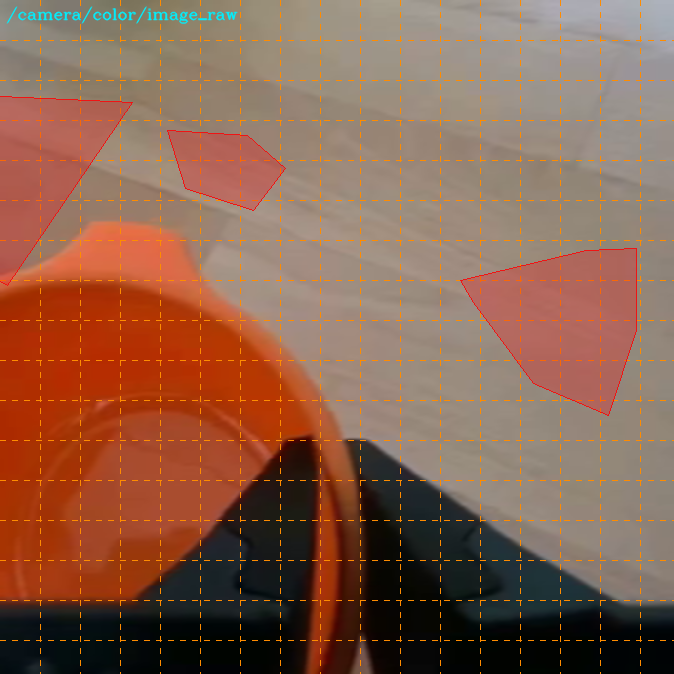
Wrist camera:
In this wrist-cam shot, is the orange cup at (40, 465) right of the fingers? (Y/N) N
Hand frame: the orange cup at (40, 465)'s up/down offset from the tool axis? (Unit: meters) Looks like 0.009m down.
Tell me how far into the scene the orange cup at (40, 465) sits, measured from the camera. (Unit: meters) About 0.126m from the camera.
